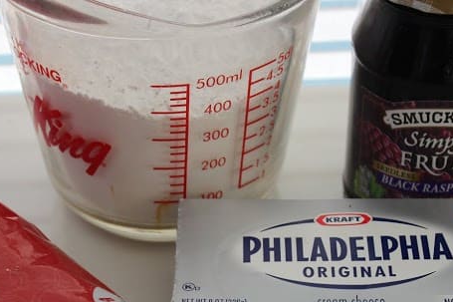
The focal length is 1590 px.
The depth of the kraft logo is 58.2 cm.
In the real scene, the cream cheese box @ column 357, row 286 and the kraft logo @ column 343, row 219 are separated by 3.7 cm, point to point.
In camera coordinates, the cream cheese box has a depth of 55.4 cm.
As the crow flies, the jam jar label @ column 431, row 147 to pixel column 109, row 127 is 11.7 cm.
The z-distance from the camera to the jam jar label @ column 431, row 147 is 57.9 cm.
The range from the camera to pixel column 171, row 6 is 57.7 cm.
